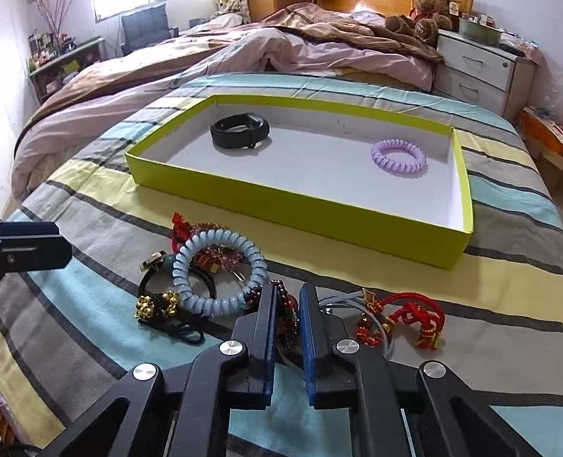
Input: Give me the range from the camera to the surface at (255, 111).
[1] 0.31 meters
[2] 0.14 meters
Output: [1] 0.31 meters
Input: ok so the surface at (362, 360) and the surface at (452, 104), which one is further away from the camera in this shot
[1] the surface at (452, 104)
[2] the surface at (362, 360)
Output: [1] the surface at (452, 104)
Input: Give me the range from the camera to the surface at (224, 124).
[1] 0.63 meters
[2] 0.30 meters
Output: [2] 0.30 meters
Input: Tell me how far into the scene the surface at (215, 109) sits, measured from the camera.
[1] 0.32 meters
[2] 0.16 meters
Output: [1] 0.32 meters
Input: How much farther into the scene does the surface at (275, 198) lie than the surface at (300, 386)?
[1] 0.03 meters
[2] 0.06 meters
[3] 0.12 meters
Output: [2] 0.06 meters
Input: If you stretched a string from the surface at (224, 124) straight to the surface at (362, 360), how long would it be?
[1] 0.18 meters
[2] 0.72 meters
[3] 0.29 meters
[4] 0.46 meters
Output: [3] 0.29 meters
